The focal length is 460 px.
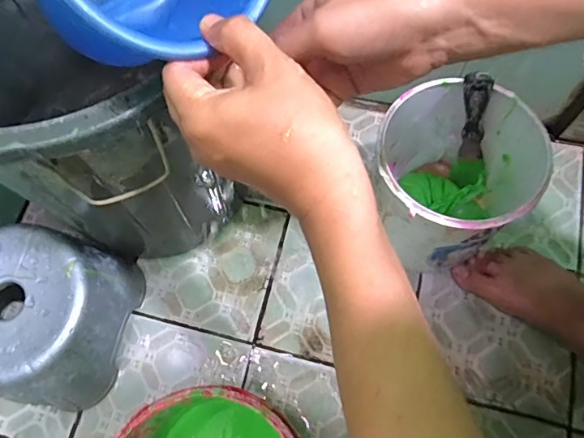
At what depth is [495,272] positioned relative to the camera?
62.0cm

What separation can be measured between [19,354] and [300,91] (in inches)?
17.50

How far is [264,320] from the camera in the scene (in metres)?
0.626

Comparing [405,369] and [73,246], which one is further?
[73,246]

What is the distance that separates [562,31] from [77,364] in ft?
1.810

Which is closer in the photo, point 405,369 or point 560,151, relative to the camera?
point 405,369

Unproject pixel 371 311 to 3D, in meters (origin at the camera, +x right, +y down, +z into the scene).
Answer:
(0.039, 0.047, 0.230)

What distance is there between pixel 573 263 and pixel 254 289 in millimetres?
442

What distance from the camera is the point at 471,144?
0.594m

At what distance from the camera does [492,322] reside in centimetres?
63.1

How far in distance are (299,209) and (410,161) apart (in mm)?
443

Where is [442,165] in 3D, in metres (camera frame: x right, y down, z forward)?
(0.219, -0.077, 0.696)

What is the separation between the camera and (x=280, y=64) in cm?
24.3

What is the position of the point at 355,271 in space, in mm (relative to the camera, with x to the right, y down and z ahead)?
(31, 27, 231)

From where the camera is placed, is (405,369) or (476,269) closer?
(405,369)

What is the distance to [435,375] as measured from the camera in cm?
23.3

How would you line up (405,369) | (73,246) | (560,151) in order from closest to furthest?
(405,369) → (73,246) → (560,151)

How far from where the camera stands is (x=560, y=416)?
0.584m

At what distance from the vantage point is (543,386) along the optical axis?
0.596 metres

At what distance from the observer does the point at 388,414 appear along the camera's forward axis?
224 mm

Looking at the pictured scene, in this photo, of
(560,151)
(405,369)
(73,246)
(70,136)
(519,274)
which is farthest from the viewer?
(560,151)

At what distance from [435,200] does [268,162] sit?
0.437 meters

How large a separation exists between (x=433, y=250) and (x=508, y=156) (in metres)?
0.147
